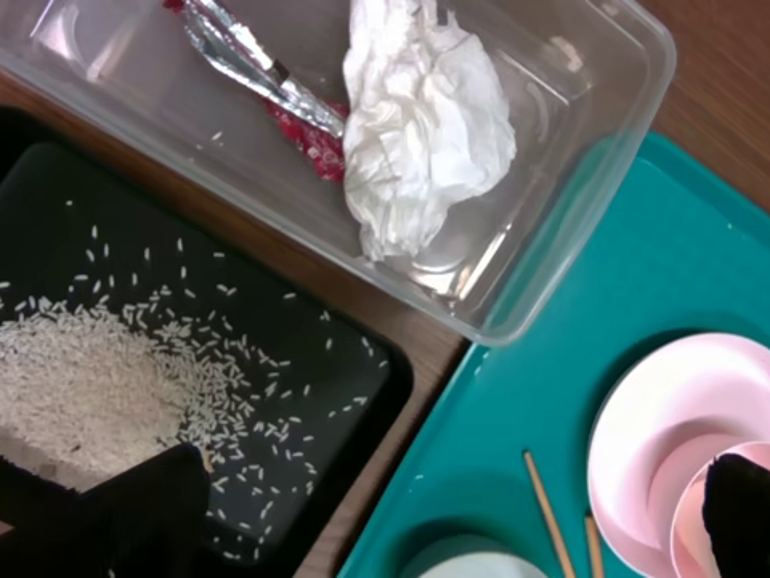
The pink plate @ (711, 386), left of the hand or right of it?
right
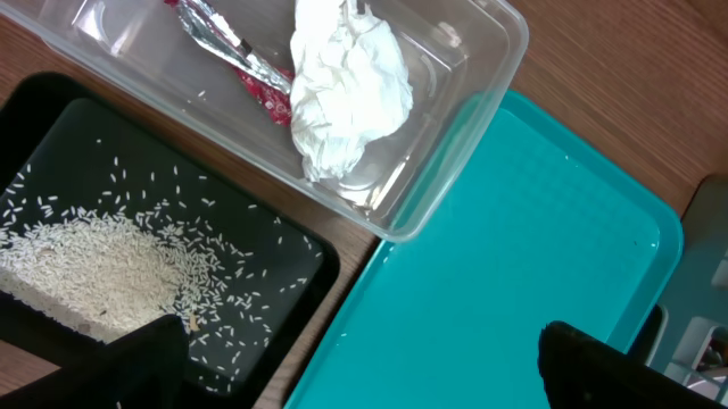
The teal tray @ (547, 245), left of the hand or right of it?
right
